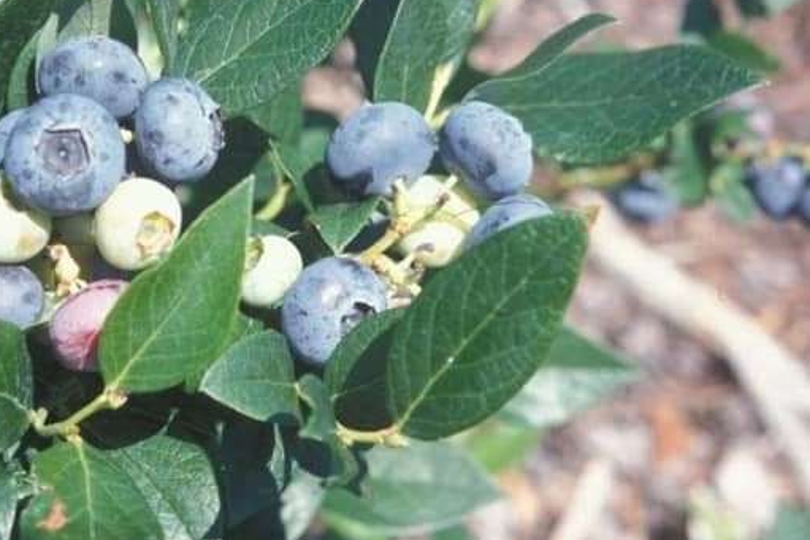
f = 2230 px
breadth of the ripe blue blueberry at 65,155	0.015 meters
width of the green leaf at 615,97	0.016 meters
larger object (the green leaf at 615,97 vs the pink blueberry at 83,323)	The green leaf
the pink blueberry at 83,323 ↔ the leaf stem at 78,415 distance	0.015 meters
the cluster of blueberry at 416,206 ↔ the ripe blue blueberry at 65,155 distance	0.055 meters
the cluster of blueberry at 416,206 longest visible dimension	0.043 meters
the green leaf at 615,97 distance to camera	0.340 meters
